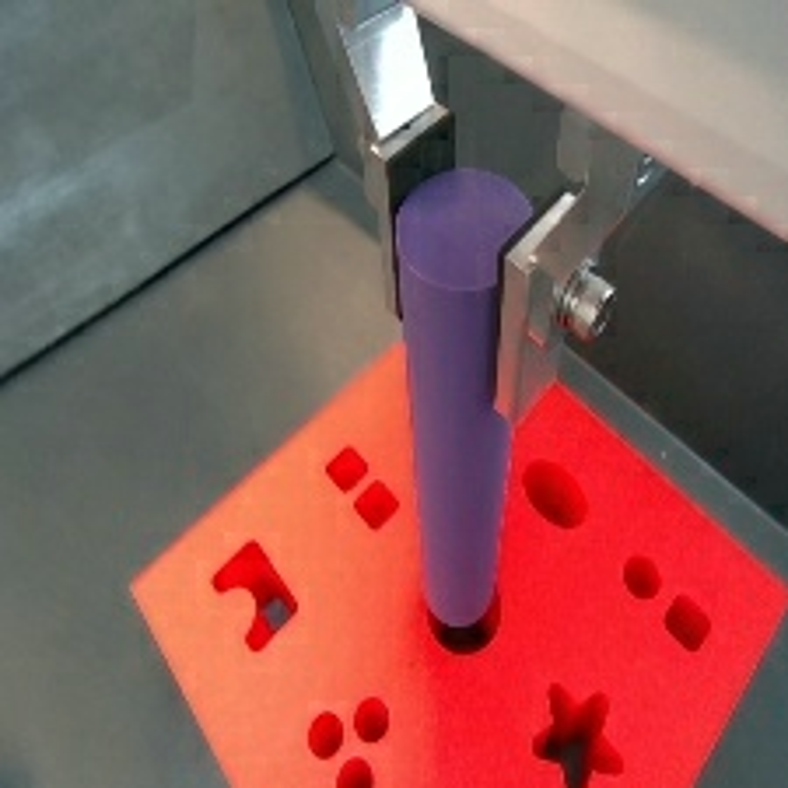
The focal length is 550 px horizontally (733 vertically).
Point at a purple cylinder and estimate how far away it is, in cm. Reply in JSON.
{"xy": [453, 232], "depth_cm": 11.8}
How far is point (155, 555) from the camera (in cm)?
33.1
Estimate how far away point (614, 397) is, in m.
0.382
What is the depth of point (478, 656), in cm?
24.8
